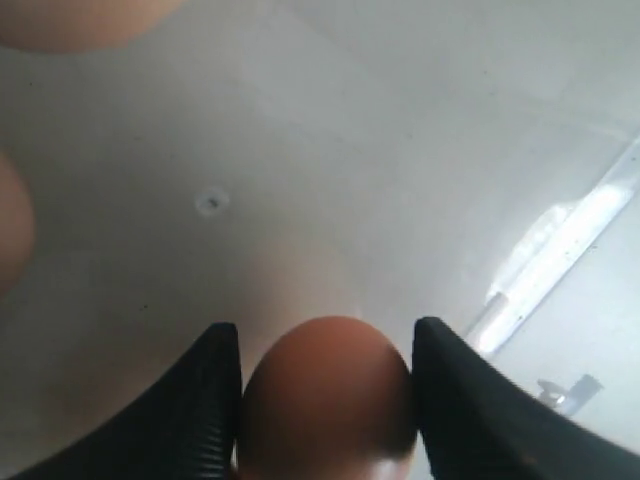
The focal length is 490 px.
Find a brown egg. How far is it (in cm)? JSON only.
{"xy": [327, 412], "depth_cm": 9.7}
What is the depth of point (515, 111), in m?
0.13
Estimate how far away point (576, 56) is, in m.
0.13
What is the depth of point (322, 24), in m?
0.11
